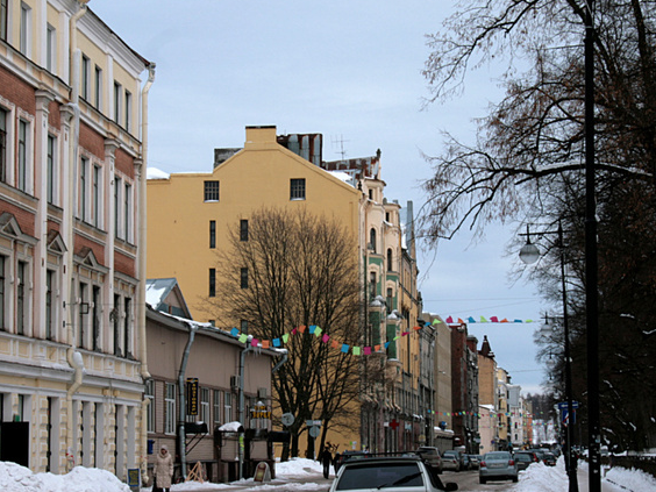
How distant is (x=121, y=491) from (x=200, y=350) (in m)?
21.7

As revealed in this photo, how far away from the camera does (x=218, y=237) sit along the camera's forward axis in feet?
256

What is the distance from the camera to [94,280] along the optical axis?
38393 millimetres

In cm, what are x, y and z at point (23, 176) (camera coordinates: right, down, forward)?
(-808, -185, 3282)

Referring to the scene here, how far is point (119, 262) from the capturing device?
40821mm

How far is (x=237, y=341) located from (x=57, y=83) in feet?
74.0

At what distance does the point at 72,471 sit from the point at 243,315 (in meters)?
35.5

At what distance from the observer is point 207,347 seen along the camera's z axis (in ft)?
169

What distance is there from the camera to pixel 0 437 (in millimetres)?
30435

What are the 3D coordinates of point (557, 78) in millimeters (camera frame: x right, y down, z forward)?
(3790, -2763, 20336)

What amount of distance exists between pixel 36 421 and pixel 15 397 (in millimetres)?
1564

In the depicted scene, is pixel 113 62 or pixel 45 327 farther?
pixel 113 62

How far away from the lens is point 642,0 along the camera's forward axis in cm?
1997

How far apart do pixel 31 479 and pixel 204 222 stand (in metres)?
53.3

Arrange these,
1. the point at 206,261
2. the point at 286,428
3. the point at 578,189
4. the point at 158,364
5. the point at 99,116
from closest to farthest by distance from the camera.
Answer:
the point at 578,189 < the point at 99,116 < the point at 158,364 < the point at 286,428 < the point at 206,261

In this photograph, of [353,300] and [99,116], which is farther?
[353,300]

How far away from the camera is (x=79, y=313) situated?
120ft

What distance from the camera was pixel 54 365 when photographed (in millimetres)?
33833

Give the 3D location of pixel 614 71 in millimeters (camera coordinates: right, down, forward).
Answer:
(4730, -2878, 20331)

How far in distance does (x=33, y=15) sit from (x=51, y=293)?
7675 millimetres

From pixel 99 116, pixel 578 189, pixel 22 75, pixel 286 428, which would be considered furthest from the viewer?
pixel 286 428

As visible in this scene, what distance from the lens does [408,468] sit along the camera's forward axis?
18.7 metres

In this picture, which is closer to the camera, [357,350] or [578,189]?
[578,189]
